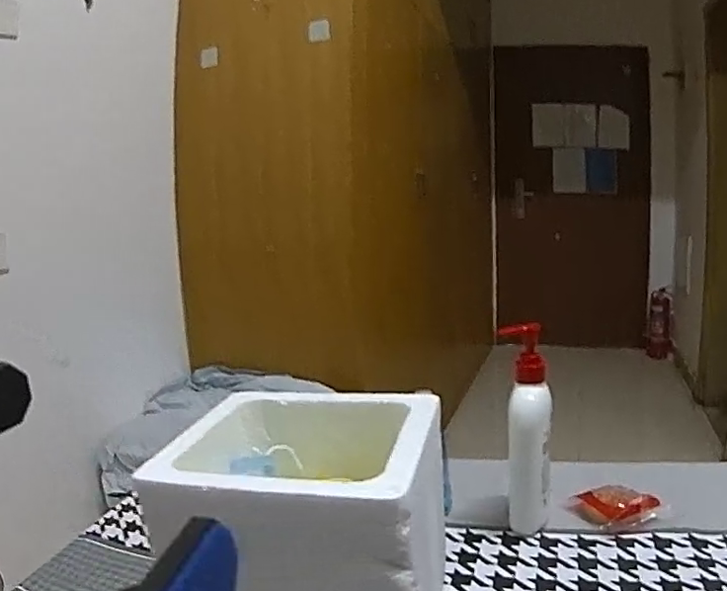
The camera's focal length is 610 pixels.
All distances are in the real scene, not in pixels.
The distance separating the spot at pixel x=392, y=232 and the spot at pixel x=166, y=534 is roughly 166.8 cm.
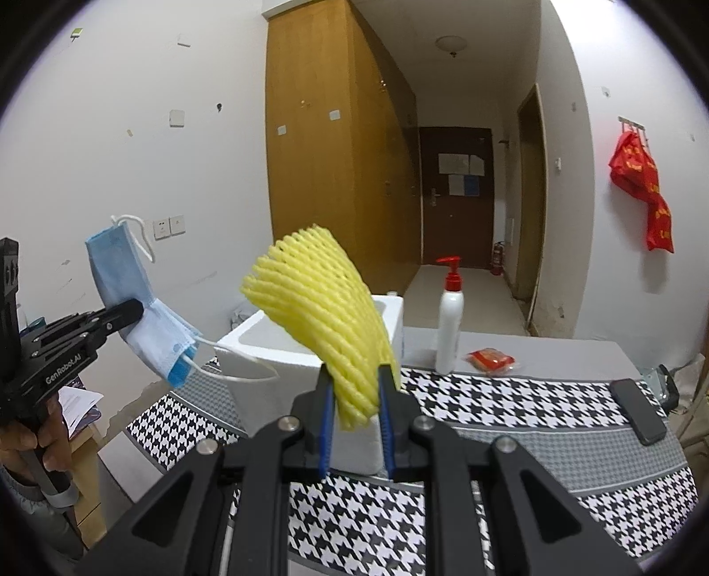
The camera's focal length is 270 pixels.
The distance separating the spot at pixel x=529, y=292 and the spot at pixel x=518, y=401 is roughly 262.9 cm.
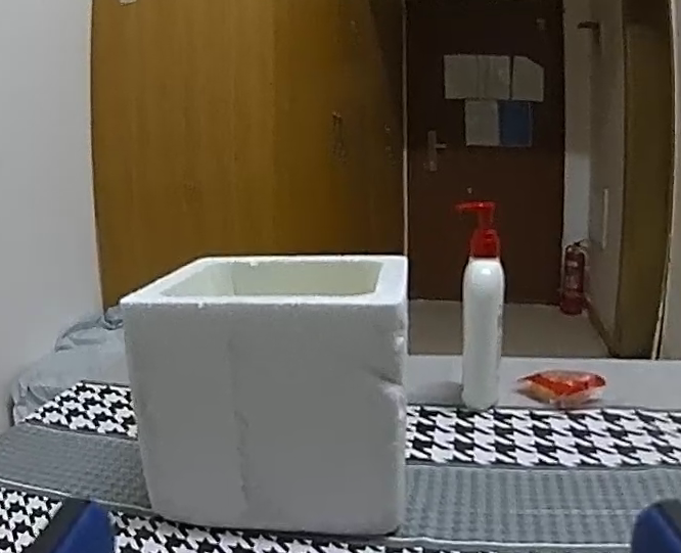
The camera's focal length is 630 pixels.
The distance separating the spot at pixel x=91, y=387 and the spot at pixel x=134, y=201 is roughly 118.5 cm.
